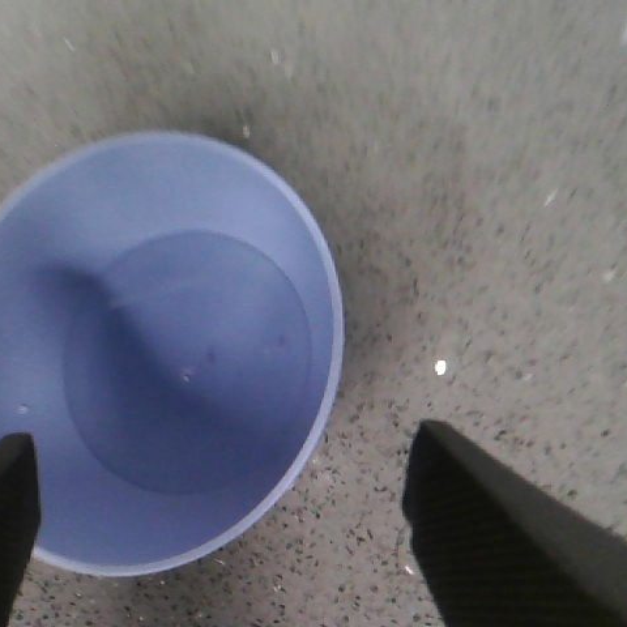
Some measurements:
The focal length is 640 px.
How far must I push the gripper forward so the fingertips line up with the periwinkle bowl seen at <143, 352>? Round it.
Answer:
16 cm
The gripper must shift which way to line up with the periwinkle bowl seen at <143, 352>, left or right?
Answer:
left
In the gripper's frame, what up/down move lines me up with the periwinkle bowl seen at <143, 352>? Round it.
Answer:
down 5 cm
